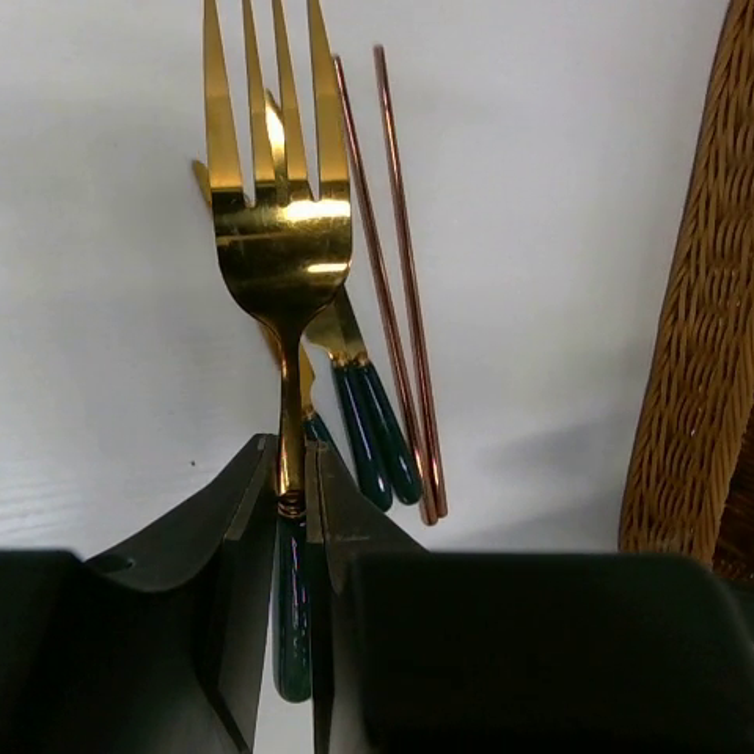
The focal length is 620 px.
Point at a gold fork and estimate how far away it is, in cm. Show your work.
Pixel: (283, 242)
Opposite edges: (220, 262), (351, 249)
Size in pixels = sqrt((351 - 220)**2 + (262 - 249)**2) = 132 px
True size ~ 2.8 cm
Depth = focal length * true size / size in pixels = 620 * 2.8 / 132 = 13.2 cm
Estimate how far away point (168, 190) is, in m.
0.231
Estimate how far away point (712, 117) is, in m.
0.346
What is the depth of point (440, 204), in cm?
28.7
